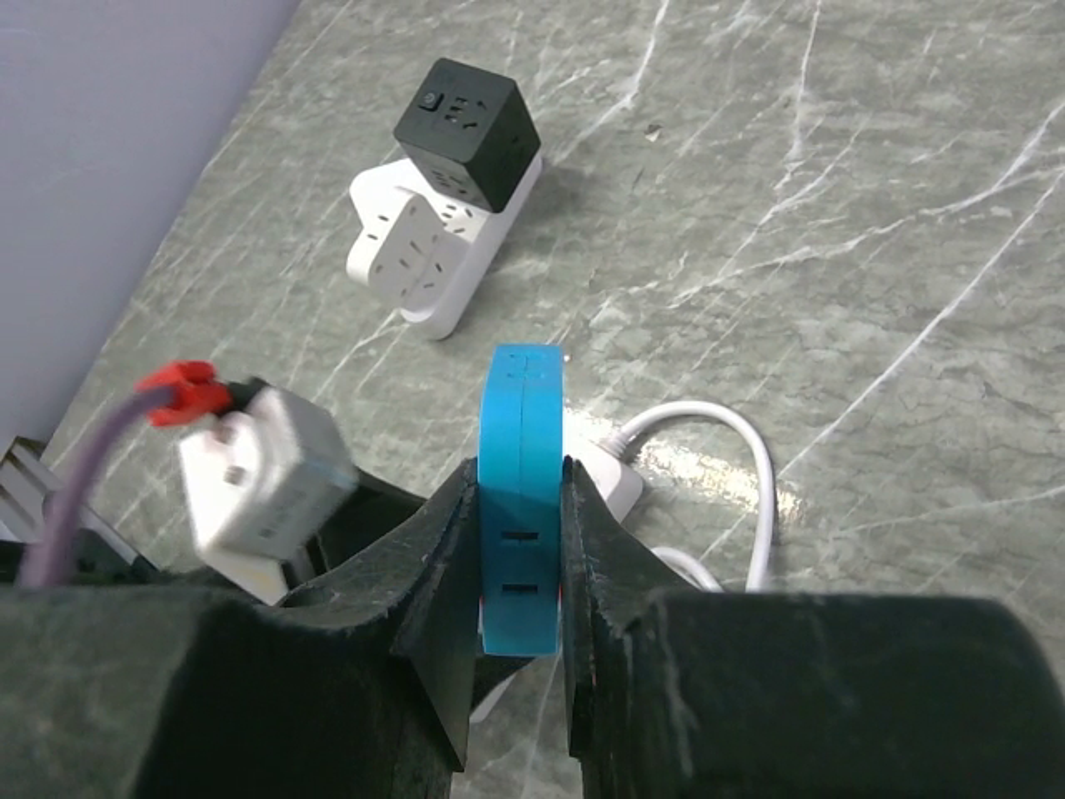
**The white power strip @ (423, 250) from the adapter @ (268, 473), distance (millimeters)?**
Approx. 246 millimeters.

